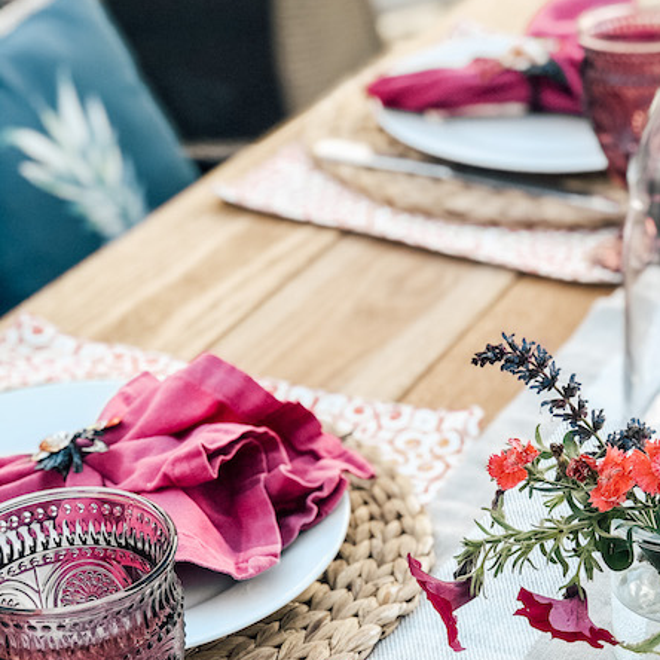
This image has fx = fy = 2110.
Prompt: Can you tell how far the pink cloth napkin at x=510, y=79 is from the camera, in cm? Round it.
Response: 168 cm

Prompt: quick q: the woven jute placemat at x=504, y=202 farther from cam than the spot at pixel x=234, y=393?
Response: Yes

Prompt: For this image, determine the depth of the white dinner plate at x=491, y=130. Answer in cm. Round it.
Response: 168 cm

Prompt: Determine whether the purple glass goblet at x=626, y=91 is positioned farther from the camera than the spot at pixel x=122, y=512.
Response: Yes

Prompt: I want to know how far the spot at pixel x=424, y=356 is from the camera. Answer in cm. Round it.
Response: 147 cm

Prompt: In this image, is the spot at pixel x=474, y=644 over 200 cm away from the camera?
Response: No

